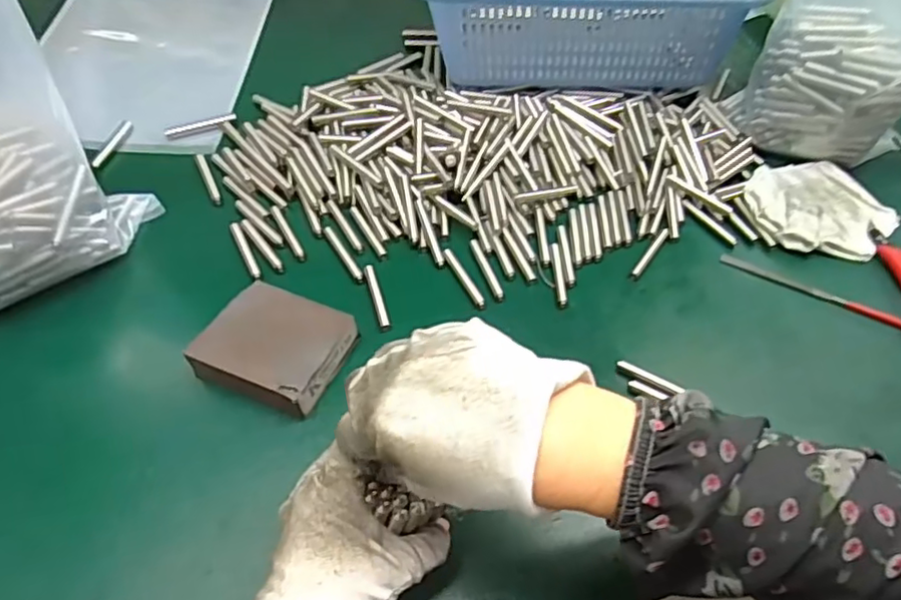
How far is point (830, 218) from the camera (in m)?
0.51
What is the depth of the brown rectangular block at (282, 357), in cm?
40.6
